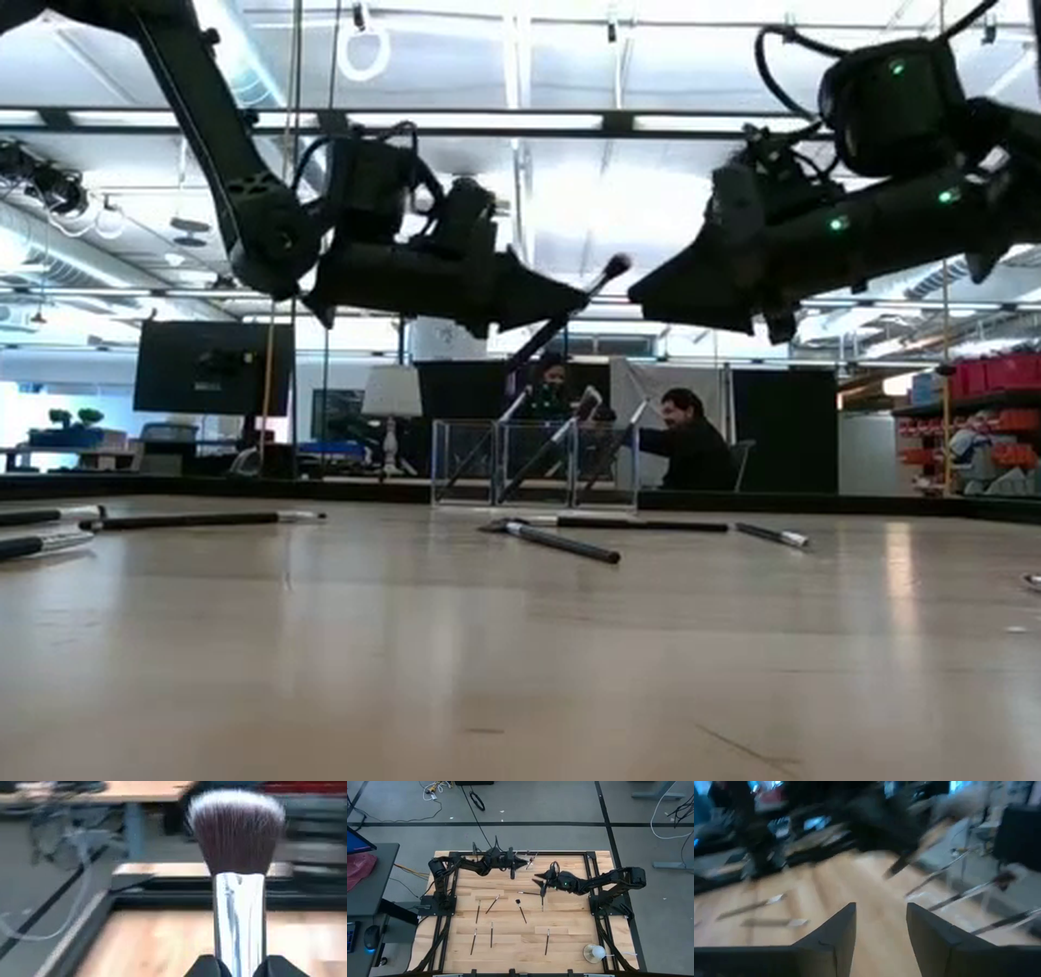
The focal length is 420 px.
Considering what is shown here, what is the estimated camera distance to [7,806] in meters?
1.811

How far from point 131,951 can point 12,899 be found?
8.010 feet

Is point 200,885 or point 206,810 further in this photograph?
point 200,885

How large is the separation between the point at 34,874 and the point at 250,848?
10.473ft

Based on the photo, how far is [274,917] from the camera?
505 mm

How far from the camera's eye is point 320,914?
1.655 ft

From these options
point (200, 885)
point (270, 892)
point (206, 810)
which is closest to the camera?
point (206, 810)

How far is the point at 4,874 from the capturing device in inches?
124.29

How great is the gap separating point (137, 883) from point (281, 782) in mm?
3631

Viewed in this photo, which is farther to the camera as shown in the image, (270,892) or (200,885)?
(200,885)

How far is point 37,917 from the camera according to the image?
8.004ft

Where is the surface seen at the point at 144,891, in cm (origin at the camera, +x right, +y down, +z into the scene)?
(-3.8, 1.8, 56.1)

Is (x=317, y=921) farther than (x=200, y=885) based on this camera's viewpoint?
No

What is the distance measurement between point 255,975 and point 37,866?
10.998ft

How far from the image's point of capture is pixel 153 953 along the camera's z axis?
447 millimetres

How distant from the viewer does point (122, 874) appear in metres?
0.616

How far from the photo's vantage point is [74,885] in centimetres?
287.5

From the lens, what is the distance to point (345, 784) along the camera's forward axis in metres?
3.888

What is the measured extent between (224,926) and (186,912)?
43.5cm

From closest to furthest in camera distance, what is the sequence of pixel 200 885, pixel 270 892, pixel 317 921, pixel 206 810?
pixel 206 810 → pixel 317 921 → pixel 270 892 → pixel 200 885

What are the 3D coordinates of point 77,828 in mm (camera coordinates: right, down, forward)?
(-725, -377, 3273)

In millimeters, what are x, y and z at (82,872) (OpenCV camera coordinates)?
(-650, -42, 3079)

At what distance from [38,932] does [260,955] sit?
7.563 feet
